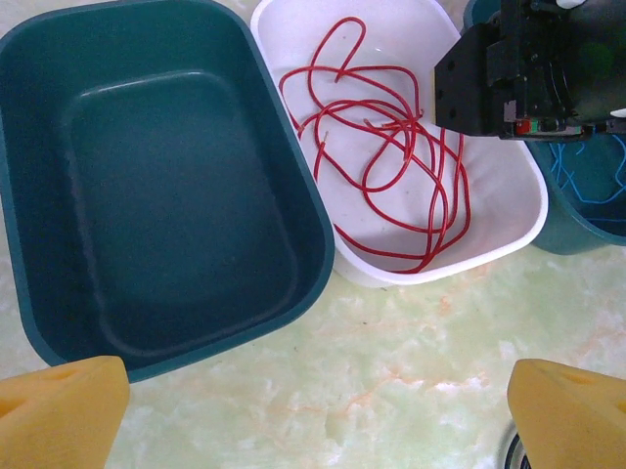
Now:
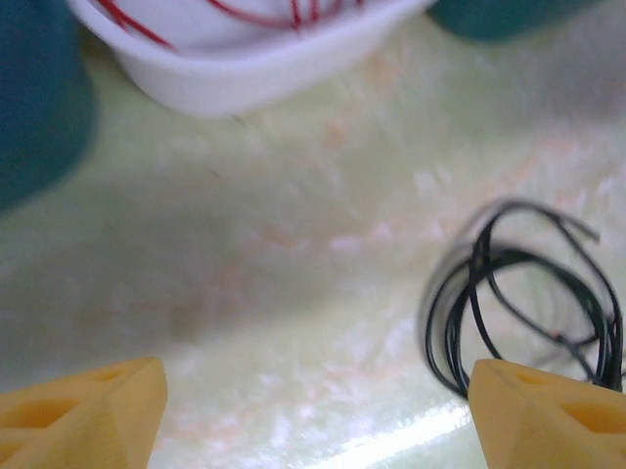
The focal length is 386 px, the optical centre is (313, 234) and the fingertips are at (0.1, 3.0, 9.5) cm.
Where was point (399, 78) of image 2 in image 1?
[492, 270]
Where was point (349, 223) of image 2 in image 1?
[451, 372]
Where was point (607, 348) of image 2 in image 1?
out of view
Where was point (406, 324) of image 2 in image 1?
[489, 460]
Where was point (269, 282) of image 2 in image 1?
[393, 407]
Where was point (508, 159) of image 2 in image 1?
[572, 340]
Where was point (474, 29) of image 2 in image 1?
[552, 247]
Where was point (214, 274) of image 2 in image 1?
[357, 394]
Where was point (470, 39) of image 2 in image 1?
[548, 252]
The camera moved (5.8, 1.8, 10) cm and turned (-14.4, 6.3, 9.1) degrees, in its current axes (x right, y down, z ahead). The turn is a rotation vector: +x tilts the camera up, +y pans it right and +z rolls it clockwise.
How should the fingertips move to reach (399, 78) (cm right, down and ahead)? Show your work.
Match in image 1: (492, 270)
Lens distortion: small
Corrected for the turn = (492, 270) rotated by (14.4, -6.3, -9.1) degrees = (441, 148)
Parallax in y = 148 - 78 = 70 px
Pixels from centre = 148 - 234 = -86 px
Depth = (focal length * move down - pixels from centre * move ahead) / parallax = (386 * 1.8 - (-86) * 10) / 70 = (694.8 - (-860)) / 70 = 1554.8 / 70 = 22.2 cm
Right of the camera = (x - centre x) * depth / focal length = (399 - 313) * 22.2 / 386 = 4.9 cm
Down from the camera = (y - centre y) * depth / focal length = (78 - 234) * 22.2 / 386 = -9.0 cm
From the fingertips = (right, down, depth) - fingertips = (4.9, -9.0, 22.2) - (0.1, 3.0, 9.5) = (4.8, -12.0, 12.7) cm
Between the fingers? no
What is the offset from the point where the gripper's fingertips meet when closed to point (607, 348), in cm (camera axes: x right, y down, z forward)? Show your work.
Match in image 1: out of view, so can't triangulate
Estimated depth ≈ 21.0 cm
Right of the camera ≈ 16.3 cm
Down from the camera ≈ 6.3 cm
From the fingertips = (right, down, depth) - fingertips = (16.3, 6.3, 21.0) - (0.1, 3.0, 9.5) = (16.2, 3.3, 11.5) cm
Between the fingers? no
